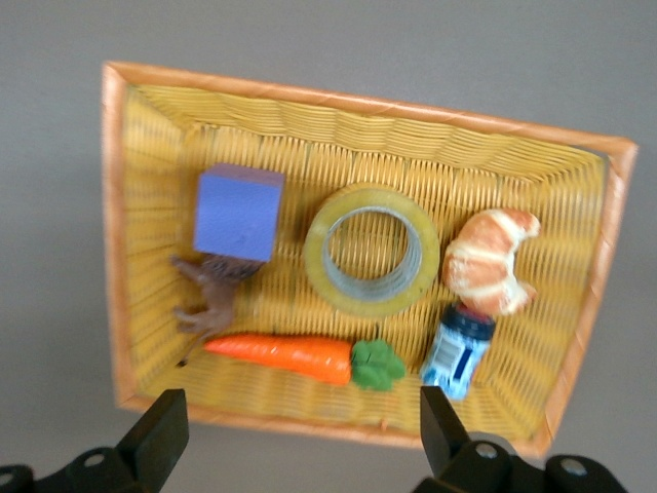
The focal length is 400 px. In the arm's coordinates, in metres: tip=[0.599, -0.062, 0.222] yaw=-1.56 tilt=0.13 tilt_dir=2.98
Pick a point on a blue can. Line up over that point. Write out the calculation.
Blue can: pixel (459, 350)
Spot straight below the gripper: (320, 270)
Error right in the picture ~ 0.122 m
Error up in the picture ~ -0.076 m
Picture right, in the arm's axes = (cos(yaw), sin(yaw)) = (cos(-1.56), sin(-1.56)) = (0.011, -1.000)
Picture up, in the arm's axes = (-sin(yaw), cos(yaw)) = (1.000, 0.011)
Move = error right * picture right + error up * picture up = 0.122 * (0.011, -1.000) + (-0.076) * (1.000, 0.011) = (-0.075, -0.123) m
Target = tip + move = (0.599, -0.062) + (-0.075, -0.123) = (0.524, -0.185) m
Length of the move = sqrt((-0.075)**2 + (-0.123)**2) = 0.144 m
Already lined up (within 0.02 m)? 0.144 >= 0.02, so no
